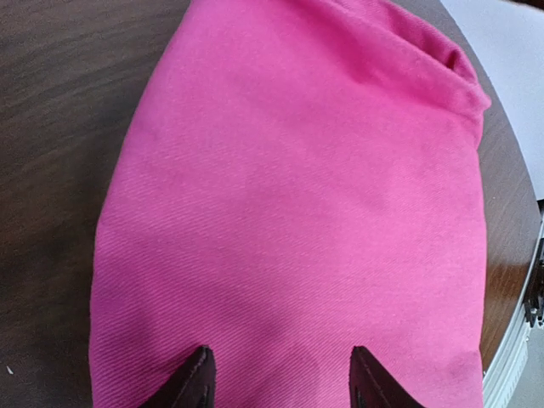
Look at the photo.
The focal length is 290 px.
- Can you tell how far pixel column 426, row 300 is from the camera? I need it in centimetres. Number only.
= 17.1
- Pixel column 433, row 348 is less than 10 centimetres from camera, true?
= no
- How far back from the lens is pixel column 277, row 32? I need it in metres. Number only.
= 0.160
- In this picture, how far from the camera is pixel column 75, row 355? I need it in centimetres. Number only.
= 10.0
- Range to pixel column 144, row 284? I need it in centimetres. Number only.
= 9.4
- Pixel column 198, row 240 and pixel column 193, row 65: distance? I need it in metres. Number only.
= 0.087
